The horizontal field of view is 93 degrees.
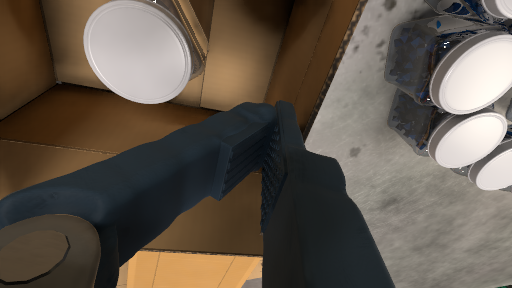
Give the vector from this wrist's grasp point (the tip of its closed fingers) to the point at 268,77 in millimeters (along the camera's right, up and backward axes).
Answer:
(8, 70, -154)

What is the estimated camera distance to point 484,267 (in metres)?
0.68

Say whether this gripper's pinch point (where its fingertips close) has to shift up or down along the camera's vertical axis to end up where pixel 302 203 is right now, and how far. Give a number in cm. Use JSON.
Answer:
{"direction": "down", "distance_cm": 2.8}

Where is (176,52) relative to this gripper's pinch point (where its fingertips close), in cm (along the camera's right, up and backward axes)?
(-6.6, 5.5, -3.4)

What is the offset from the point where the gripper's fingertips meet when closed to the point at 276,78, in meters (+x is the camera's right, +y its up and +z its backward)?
(0.016, 0.063, -0.133)

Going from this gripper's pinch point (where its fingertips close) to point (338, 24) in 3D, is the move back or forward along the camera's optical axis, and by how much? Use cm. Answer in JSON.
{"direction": "back", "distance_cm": 2.3}

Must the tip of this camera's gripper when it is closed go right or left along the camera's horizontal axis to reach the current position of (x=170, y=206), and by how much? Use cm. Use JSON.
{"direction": "left", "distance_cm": 3.4}

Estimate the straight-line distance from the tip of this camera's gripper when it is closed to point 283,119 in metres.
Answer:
0.03

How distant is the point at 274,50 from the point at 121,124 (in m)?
0.19

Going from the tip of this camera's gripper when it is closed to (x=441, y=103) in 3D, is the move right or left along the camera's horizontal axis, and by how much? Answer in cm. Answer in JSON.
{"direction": "right", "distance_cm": 17.0}

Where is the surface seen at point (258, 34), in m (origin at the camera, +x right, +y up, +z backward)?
(0.003, 0.122, -0.269)

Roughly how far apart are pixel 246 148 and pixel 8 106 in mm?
251

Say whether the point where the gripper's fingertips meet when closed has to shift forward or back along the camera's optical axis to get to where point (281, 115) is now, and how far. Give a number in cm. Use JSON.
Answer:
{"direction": "back", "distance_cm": 2.7}

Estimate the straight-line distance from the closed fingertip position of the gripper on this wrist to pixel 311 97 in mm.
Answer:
29

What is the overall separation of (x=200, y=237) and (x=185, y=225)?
0.01m

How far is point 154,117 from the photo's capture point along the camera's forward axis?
0.904ft

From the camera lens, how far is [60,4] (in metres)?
0.24

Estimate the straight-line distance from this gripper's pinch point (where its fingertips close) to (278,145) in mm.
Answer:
50

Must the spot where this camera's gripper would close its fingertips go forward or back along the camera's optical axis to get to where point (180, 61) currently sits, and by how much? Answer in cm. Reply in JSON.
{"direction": "forward", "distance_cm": 3.8}

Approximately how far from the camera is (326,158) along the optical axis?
0.09 meters
